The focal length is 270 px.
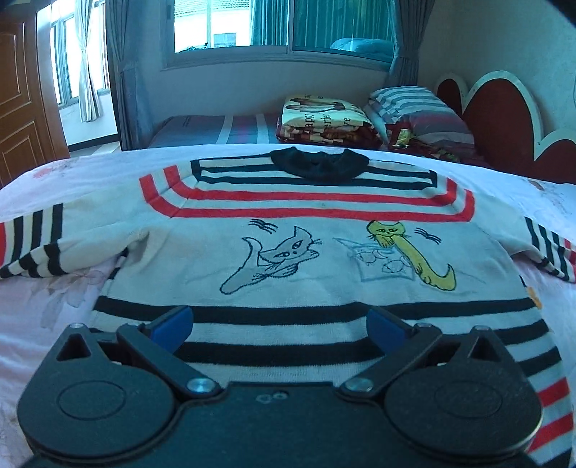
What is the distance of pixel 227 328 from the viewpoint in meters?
0.190

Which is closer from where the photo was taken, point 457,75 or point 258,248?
point 258,248

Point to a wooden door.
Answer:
[25,97]

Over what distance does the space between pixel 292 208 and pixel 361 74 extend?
5.961 ft

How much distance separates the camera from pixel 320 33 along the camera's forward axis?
5.662ft

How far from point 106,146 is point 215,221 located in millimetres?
3504

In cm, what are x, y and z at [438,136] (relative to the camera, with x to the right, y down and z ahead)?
(84.0, -57.7, 116.6)

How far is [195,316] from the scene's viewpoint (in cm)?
19.6

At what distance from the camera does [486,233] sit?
286 mm

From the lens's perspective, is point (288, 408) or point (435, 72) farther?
point (435, 72)

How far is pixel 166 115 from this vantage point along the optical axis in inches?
63.50

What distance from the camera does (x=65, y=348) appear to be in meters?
0.067

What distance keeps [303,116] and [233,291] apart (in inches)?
47.30

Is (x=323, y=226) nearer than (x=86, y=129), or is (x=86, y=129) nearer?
(x=323, y=226)

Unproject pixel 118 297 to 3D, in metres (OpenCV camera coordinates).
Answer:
(-0.142, 0.047, 0.198)

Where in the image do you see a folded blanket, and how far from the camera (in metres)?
[324, 119], 1.172 metres

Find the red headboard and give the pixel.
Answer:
(504, 122)

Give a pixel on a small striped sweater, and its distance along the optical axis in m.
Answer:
(288,252), 0.258 m

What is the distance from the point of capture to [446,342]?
0.258ft

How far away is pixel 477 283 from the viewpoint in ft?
0.751

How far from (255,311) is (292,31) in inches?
75.70
